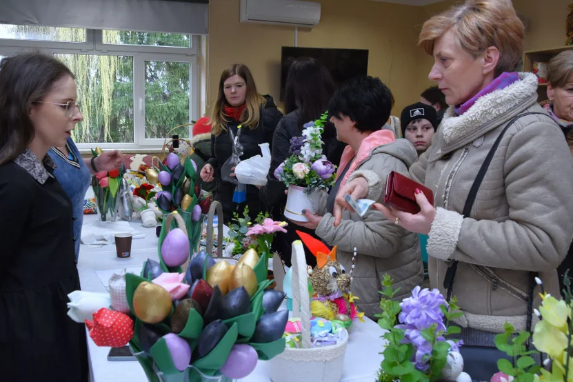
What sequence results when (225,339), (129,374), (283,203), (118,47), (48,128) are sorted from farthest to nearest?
1. (118,47)
2. (283,203)
3. (48,128)
4. (129,374)
5. (225,339)

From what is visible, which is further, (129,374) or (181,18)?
(181,18)

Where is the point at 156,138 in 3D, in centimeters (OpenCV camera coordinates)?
(-161, -65, 654)

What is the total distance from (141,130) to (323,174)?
16.2 feet

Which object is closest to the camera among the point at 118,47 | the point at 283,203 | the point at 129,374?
the point at 129,374

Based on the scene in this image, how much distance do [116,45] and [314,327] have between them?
5.68m

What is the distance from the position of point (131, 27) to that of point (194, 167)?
176 inches

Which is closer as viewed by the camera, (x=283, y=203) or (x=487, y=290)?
(x=487, y=290)

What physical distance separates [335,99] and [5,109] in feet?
3.69

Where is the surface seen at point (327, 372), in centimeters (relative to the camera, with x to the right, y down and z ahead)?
(9, 39, 115)

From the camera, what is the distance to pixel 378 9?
23.9 feet

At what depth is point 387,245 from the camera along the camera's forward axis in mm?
1710

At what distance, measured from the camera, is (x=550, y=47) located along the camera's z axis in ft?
18.3

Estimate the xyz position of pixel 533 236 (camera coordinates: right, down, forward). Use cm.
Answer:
(54, 10, 121)

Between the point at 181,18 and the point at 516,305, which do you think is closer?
the point at 516,305

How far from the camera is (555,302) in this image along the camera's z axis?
638 mm

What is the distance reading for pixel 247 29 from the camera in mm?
6571

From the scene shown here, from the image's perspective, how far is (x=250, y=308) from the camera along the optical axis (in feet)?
2.75

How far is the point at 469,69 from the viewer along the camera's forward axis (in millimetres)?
1364

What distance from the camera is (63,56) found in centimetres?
601

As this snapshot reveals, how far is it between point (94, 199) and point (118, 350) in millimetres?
2160

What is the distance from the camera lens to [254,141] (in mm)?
3206

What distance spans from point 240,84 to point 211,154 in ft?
1.61
